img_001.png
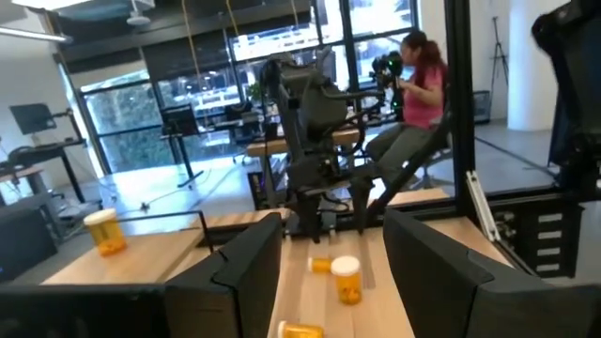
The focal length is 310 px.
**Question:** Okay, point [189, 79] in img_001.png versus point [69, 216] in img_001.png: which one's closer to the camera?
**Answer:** Pretty sure it's point [69, 216] in img_001.png.

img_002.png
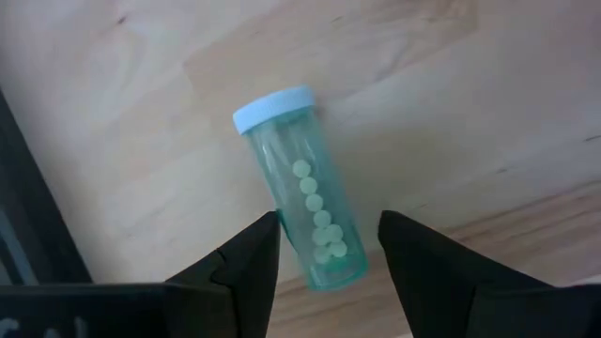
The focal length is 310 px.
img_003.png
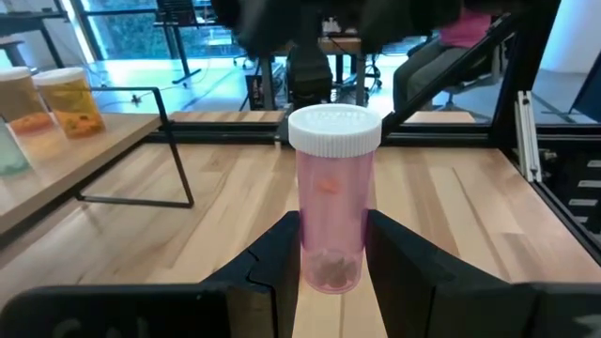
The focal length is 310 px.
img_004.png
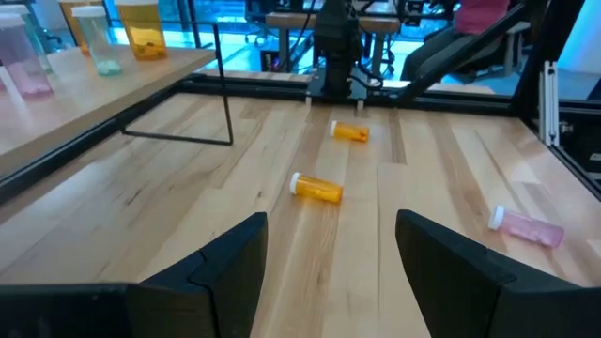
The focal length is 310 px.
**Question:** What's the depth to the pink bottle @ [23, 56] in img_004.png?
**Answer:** Close to 0.8ft.

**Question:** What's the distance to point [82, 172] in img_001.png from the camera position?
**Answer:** Point [82, 172] in img_001.png sits about 13.7ft away.

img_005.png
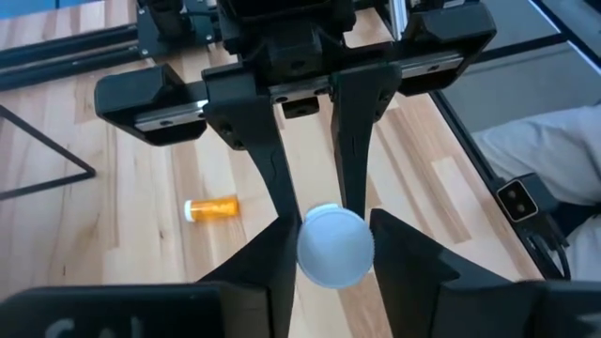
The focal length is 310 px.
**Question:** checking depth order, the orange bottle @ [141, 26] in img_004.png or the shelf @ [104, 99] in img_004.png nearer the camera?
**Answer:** The shelf is closer to the camera.

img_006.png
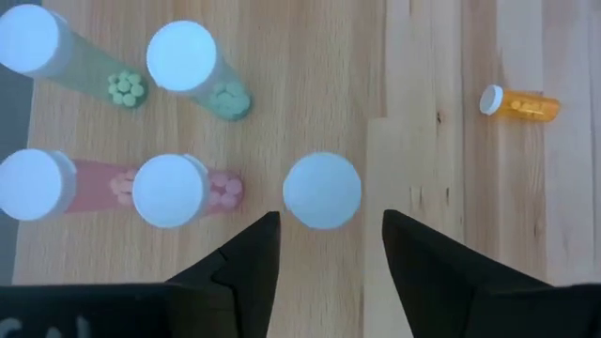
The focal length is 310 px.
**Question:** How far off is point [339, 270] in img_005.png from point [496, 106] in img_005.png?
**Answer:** It comes to 5.8ft.

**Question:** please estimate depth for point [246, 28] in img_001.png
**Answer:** It's about 13.8ft away.

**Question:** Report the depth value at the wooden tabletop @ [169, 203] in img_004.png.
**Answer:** I'd estimate 1.2ft.

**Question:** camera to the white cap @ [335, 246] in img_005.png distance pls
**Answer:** Close to 0.3ft.

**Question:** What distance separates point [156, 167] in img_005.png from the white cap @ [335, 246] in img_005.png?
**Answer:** About 1.3ft apart.

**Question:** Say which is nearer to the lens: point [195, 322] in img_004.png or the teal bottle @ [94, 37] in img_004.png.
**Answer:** Pretty sure it's point [195, 322] in img_004.png.

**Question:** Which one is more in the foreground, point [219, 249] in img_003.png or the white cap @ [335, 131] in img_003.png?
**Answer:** Looks like the white cap @ [335, 131] in img_003.png.

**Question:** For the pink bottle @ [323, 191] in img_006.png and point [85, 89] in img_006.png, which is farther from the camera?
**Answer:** That's point [85, 89] in img_006.png.

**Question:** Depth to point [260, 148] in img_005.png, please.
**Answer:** That's 0.5ft.

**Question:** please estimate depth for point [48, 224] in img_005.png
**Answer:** It's roughly 1.3ft from the lens.

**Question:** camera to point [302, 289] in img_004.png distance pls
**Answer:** Point [302, 289] in img_004.png sits about 0.9ft away.

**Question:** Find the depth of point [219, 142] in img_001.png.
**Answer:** I'd say 14.6ft.

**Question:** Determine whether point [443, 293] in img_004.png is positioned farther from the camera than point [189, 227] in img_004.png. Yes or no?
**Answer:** No

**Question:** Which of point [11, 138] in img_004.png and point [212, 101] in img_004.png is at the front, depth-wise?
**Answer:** That's point [11, 138] in img_004.png.

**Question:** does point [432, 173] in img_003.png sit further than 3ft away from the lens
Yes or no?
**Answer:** No

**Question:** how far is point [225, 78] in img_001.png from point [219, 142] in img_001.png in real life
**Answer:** Looks like 3.0ft.

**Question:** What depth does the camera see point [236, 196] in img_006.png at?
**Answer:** It's 0.5ft away.

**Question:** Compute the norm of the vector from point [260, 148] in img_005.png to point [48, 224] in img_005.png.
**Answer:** Straight line: 1.3ft.

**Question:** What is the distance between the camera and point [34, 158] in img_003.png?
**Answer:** The depth is 1.0ft.

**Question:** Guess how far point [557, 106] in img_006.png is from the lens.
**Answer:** It's 0.9ft away.

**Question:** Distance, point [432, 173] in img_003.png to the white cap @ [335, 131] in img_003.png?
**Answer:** ~1.6ft

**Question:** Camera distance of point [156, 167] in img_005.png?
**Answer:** Close to 1.4ft.

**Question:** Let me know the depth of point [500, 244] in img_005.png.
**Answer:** Maybe 1.2ft.

